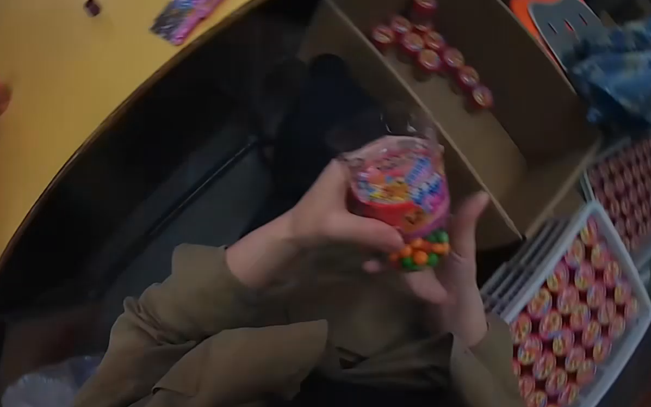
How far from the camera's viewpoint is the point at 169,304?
0.303 metres

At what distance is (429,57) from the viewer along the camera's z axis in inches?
32.03

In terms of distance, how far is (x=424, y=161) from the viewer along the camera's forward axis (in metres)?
0.195

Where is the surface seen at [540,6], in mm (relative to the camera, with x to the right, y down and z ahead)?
(592, -549, 667)

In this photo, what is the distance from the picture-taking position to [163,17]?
0.398m

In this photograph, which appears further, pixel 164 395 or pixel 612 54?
pixel 612 54

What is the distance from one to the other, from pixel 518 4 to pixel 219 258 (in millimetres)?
933

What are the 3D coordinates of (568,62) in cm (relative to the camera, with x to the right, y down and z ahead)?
(62.5, -36.3, 64.0)

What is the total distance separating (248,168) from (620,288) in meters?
1.055

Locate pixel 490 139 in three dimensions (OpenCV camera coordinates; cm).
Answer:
(47.0, -18.1, 86.3)

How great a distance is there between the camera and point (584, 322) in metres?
0.539

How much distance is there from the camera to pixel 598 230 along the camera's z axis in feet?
1.795

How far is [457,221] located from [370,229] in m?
0.074

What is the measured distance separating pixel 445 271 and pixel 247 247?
0.589ft

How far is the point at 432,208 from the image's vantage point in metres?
0.213

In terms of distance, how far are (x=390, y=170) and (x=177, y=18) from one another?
1.355 feet

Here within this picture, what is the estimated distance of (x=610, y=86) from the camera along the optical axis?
46.0 centimetres

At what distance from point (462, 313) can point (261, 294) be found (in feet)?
0.678

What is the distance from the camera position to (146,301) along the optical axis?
315 mm
